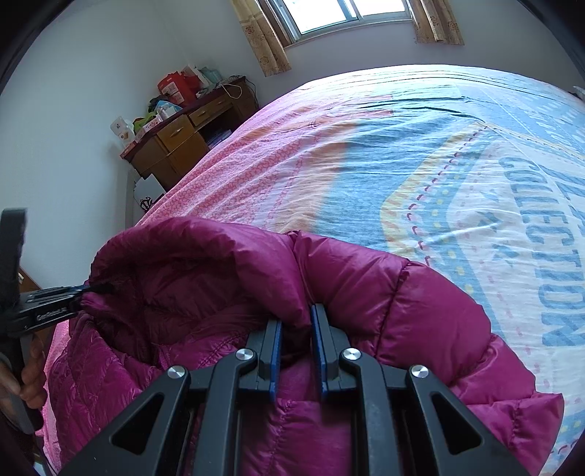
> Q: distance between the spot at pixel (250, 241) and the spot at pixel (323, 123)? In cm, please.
28.2 centimetres.
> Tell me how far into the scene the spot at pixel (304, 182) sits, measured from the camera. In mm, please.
208 millimetres.
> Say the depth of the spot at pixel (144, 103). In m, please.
1.288 metres.
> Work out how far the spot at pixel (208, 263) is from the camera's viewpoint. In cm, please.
12.8 centimetres.
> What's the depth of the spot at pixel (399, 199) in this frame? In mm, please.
152 millimetres.
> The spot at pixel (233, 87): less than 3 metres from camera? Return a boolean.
True
